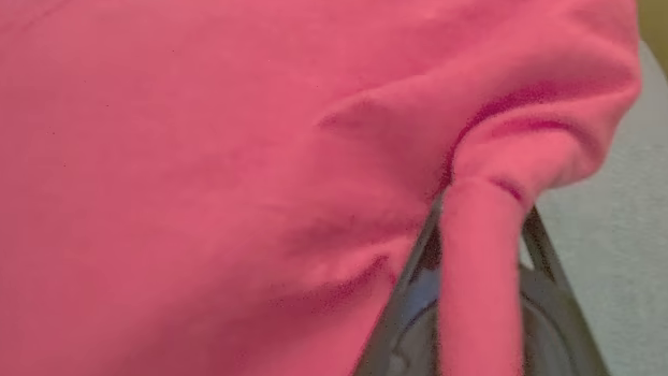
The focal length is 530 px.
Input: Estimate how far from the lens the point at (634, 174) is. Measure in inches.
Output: 9.9 in
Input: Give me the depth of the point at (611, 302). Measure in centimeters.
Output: 20.3 cm
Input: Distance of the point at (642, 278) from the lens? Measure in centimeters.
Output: 21.7 cm
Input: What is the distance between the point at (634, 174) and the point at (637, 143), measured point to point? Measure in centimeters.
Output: 2.8 cm
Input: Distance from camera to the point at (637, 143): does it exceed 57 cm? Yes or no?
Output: no
